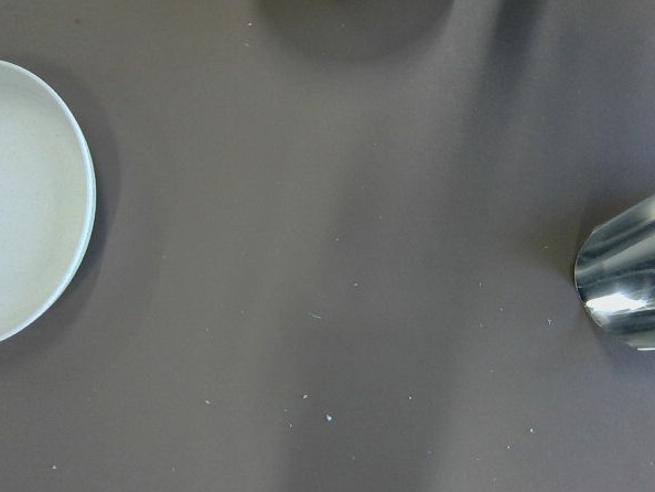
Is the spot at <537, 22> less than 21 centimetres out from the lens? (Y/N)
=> N.
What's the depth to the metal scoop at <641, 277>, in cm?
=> 27.3 centimetres from the camera.
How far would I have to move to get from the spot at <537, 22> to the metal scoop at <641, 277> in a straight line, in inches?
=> Best guess: 6.4 inches.
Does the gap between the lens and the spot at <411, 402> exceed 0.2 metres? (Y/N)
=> Y.
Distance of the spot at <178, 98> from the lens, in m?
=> That's 0.353 metres.
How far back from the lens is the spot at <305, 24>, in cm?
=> Its depth is about 33.9 centimetres.
